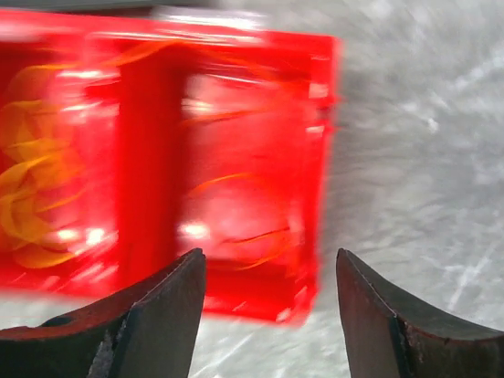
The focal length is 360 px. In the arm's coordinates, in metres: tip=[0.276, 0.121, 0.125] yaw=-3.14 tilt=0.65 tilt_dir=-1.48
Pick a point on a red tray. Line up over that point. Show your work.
Red tray: pixel (149, 141)
Spot straight below the gripper: (288, 202)
Offset right in the picture ≈ -0.083 m
Offset up in the picture ≈ 0.044 m
Picture right, in the arm's axes = (cos(yaw), sin(yaw)) = (cos(-3.14), sin(-3.14)) = (-1.000, -0.002)
Picture up, in the arm's axes = (-sin(yaw), cos(yaw)) = (0.002, -1.000)
Move = offset right * picture right + offset up * picture up = -0.083 * (-1.000, -0.002) + 0.044 * (0.002, -1.000) = (0.083, -0.044) m
Goal = tip + move = (0.276, 0.121) + (0.083, -0.044) = (0.359, 0.077) m
Distance to move = sqrt(0.083^2 + (-0.044)^2) = 0.094 m
Already lined up (within 0.02 m)? 0.094 >= 0.02, so no
